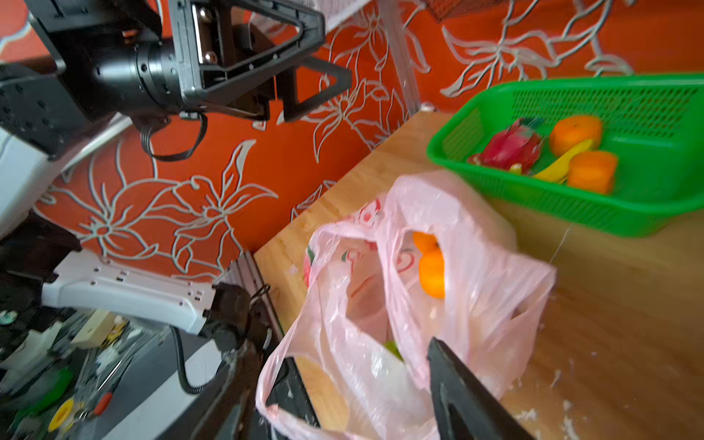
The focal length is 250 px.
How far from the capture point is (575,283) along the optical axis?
1.098 ft

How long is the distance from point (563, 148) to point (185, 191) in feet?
2.68

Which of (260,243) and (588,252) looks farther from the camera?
(260,243)

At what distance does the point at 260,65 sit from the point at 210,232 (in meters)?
0.64

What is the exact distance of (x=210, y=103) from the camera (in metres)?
0.15

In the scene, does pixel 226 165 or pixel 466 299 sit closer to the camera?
pixel 466 299

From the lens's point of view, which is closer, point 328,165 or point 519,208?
point 519,208

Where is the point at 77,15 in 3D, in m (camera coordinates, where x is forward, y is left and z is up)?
(0.177, 0.192, 0.133)

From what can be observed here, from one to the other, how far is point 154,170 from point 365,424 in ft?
2.09

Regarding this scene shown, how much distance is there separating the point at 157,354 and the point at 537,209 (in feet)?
2.92

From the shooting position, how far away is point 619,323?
0.955 ft

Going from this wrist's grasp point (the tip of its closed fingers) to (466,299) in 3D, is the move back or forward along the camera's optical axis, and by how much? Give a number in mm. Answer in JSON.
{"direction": "forward", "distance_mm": 78}

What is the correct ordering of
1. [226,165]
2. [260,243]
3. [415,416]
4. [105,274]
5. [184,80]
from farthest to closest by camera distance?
[260,243]
[226,165]
[105,274]
[415,416]
[184,80]

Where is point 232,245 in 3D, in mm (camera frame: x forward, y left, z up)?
(731, 330, -92)

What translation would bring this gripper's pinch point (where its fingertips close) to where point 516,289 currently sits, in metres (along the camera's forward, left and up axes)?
(0.074, -0.120, 0.002)

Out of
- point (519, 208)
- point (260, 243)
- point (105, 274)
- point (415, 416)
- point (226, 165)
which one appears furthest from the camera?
point (260, 243)

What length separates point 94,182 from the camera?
529 millimetres

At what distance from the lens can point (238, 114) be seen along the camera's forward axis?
19.5 cm

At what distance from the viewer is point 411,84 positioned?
830 mm

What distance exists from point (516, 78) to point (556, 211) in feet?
1.16

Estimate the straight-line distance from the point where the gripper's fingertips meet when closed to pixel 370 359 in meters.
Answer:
0.25

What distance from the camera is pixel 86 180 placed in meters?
0.52

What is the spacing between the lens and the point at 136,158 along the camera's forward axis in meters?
0.55

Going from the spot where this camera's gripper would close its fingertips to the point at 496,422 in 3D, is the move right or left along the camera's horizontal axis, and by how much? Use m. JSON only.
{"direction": "right", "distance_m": 0.037}

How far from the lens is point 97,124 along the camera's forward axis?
0.21m

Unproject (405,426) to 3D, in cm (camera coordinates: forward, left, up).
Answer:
(25.0, -6.3, -20.3)

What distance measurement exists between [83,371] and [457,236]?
107.2 cm
